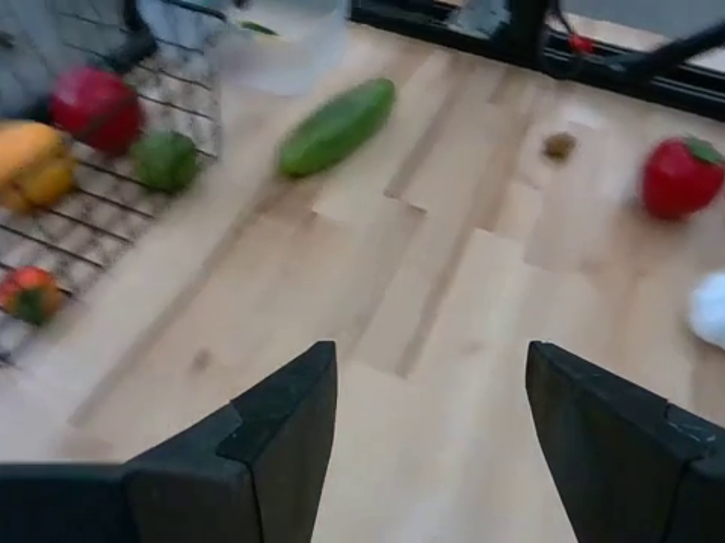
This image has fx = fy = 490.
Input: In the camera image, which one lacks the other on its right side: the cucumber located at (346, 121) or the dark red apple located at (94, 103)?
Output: the cucumber
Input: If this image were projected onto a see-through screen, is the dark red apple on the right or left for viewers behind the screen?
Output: right
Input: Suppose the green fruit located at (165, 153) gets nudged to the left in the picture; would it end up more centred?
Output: no
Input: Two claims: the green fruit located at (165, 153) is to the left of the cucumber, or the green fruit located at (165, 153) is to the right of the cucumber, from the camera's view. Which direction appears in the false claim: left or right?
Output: right
